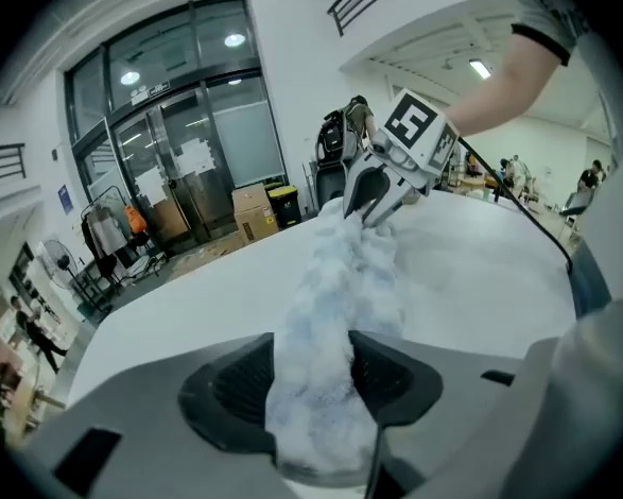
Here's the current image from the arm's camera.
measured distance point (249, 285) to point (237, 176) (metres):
2.79
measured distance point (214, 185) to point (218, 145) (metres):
0.64
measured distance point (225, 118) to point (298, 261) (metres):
2.99
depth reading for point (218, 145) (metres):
2.09
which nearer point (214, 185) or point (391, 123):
point (391, 123)
